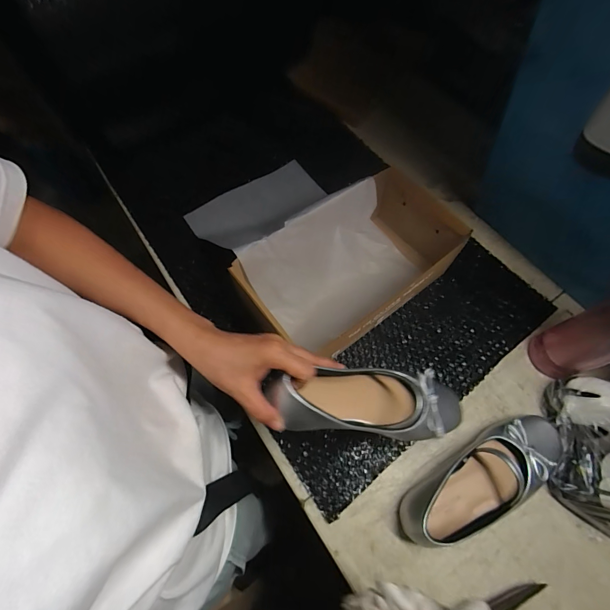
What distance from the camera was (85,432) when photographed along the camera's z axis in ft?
0.66

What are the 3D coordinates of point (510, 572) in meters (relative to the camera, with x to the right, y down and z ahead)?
(0.251, 0.326, 0.413)

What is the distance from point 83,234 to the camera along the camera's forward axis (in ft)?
1.08

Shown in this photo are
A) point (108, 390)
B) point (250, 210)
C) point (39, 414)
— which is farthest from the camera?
point (250, 210)

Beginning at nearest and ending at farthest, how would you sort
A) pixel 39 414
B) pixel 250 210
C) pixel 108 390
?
1. pixel 39 414
2. pixel 108 390
3. pixel 250 210

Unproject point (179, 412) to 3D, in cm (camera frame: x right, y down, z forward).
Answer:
(-12.2, 10.4, 32.9)

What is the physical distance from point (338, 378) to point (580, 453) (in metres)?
0.33

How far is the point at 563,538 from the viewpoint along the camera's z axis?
1.410ft

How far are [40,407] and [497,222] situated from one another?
2.227ft

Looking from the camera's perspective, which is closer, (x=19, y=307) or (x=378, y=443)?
(x=19, y=307)

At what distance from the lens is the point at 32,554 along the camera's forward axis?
144 mm

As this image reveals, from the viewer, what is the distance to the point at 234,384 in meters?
0.32

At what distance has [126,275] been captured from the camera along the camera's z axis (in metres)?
0.33

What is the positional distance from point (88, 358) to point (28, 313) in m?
0.05

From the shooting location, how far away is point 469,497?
16.84 inches

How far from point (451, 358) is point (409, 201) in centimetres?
26.2

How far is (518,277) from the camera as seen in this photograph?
592 mm

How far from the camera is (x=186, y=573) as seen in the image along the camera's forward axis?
1.008 feet

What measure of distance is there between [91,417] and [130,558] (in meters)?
0.12

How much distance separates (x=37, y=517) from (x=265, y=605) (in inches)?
35.98

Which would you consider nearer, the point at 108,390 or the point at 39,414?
the point at 39,414

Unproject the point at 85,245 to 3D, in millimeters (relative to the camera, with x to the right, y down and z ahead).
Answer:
(-210, -57, 324)

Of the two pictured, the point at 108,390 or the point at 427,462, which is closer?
the point at 108,390
